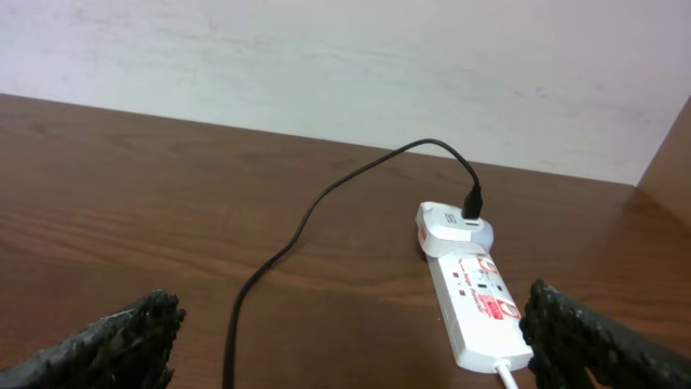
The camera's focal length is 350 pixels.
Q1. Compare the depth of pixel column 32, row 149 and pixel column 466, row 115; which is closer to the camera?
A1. pixel column 32, row 149

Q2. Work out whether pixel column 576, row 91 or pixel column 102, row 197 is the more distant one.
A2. pixel column 576, row 91

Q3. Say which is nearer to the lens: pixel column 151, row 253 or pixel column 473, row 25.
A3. pixel column 151, row 253

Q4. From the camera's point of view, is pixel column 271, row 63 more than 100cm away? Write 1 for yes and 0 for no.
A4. 0

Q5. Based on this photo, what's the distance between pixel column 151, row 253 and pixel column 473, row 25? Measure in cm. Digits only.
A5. 52.4

